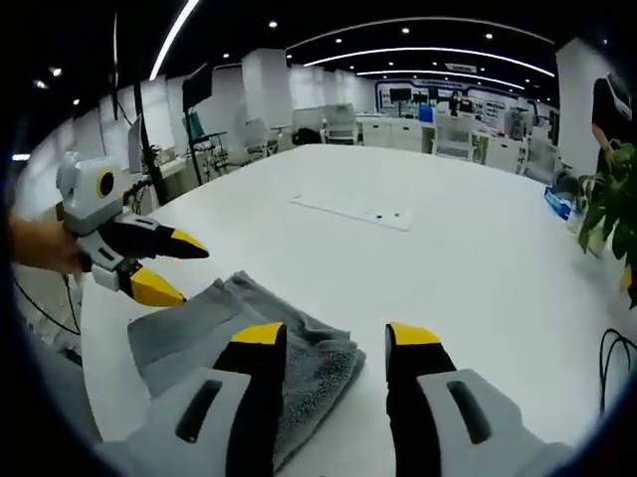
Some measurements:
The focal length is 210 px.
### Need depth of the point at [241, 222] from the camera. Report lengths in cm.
The camera is 40.7 cm from the point at [241, 222].

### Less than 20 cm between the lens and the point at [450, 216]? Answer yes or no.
no

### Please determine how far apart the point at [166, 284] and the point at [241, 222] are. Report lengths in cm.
They're about 28.7 cm apart.

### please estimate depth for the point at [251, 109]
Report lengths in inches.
Its depth is about 145.2 in.

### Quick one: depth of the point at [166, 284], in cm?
I'd estimate 13.1 cm.

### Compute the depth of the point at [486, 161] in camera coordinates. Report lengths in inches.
Somewhere near 71.1 in.

